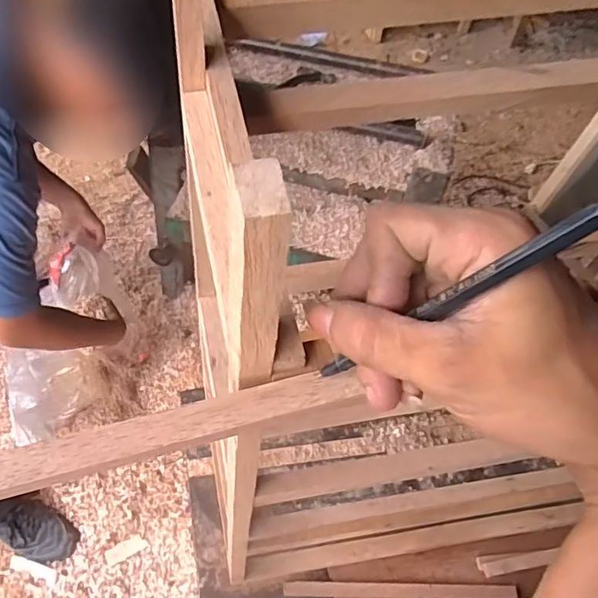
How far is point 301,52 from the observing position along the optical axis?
141.8 centimetres

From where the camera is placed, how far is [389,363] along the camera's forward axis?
0.645 ft

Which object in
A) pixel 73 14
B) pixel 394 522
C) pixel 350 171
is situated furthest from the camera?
pixel 350 171

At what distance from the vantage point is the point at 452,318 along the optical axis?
0.197m

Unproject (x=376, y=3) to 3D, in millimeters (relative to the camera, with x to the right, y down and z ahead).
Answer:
(51, -207, 425)

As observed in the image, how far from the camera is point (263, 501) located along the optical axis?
0.400 m

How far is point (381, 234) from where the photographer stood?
206mm

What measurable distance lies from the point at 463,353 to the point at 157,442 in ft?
0.397

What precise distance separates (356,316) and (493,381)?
0.050 meters

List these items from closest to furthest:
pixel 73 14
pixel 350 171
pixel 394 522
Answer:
pixel 394 522
pixel 73 14
pixel 350 171

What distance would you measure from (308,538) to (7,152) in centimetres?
59.9

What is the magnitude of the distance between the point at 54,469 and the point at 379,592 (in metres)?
0.605

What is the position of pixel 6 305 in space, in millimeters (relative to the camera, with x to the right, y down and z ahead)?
(-446, 13, 807)

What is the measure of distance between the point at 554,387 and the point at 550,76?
31.1 cm

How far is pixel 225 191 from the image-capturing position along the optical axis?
306 mm

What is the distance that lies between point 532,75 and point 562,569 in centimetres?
32.1

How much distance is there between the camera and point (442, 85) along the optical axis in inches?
16.11

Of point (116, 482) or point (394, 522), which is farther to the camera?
point (116, 482)

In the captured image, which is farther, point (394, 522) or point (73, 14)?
point (73, 14)

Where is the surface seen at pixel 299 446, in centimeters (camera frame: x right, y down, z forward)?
(-0.4, 22.3, 81.3)

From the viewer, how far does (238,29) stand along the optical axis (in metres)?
0.408

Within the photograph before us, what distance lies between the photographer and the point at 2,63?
2.310 ft
